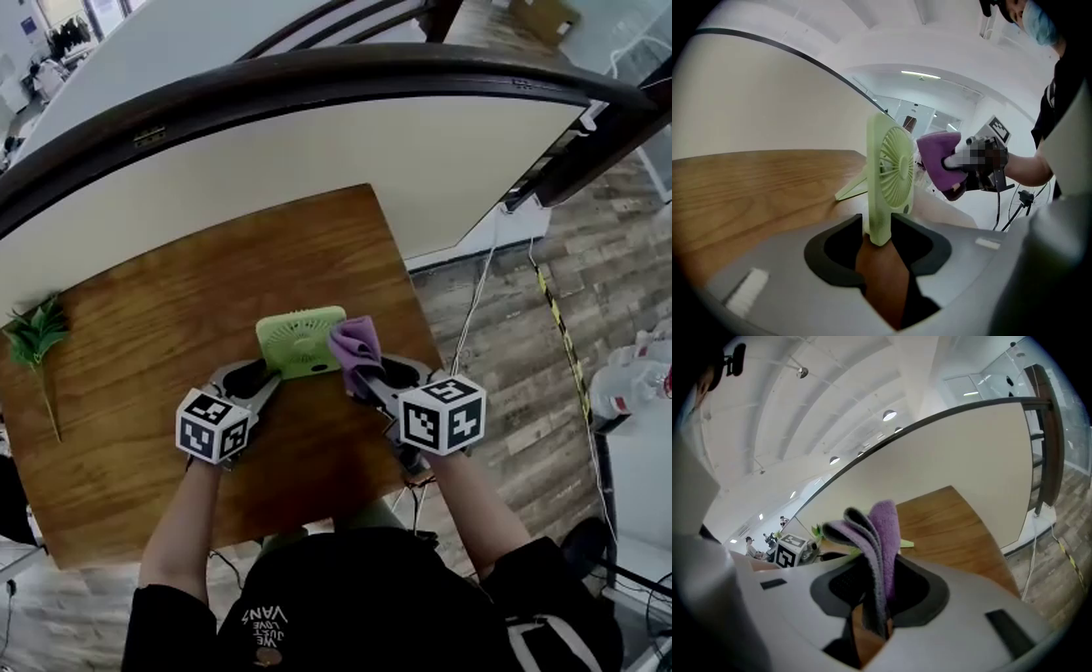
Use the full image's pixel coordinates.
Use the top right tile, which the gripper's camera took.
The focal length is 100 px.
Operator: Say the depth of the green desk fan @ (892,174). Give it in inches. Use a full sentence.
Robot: The z-distance from the camera to the green desk fan @ (892,174) is 4.7 in.
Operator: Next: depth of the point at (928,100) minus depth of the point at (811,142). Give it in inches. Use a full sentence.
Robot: With the point at (811,142) set to zero depth, the point at (928,100) sits at 92.8 in.
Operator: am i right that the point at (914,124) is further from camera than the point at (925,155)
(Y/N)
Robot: Y
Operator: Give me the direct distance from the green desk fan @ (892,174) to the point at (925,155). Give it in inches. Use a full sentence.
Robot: The straight-line distance between the green desk fan @ (892,174) and the point at (925,155) is 3.3 in.
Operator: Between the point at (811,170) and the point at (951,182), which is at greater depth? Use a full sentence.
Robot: Between the point at (951,182) and the point at (811,170), the one that lies farther from the camera is the point at (811,170).
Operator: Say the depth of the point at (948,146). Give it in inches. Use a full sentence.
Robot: Relative to the camera, the point at (948,146) sits at a depth of 5.7 in.
